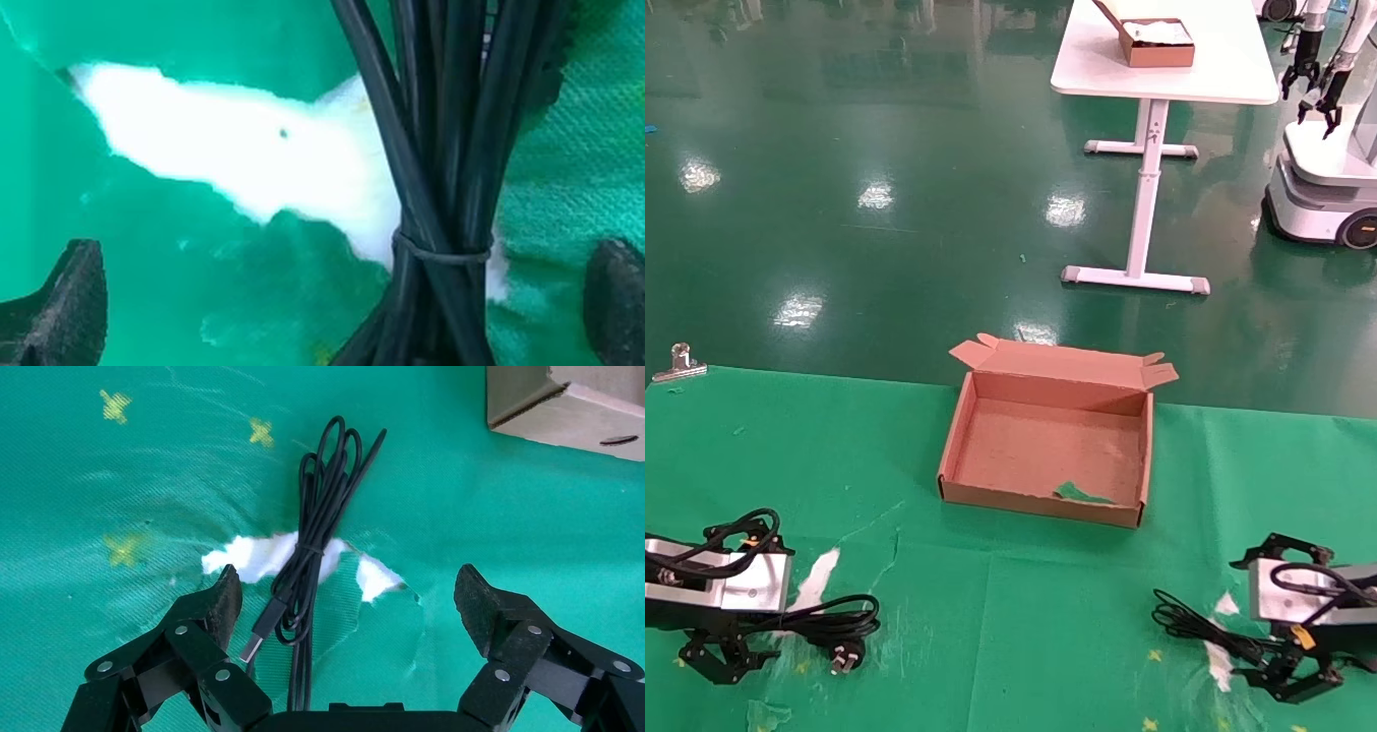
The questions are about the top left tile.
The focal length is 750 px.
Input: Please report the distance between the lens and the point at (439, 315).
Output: 14.5 cm
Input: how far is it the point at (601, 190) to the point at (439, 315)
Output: 4.6 cm
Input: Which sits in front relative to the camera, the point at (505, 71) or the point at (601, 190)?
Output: The point at (505, 71)
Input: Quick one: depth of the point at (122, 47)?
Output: 18.7 cm
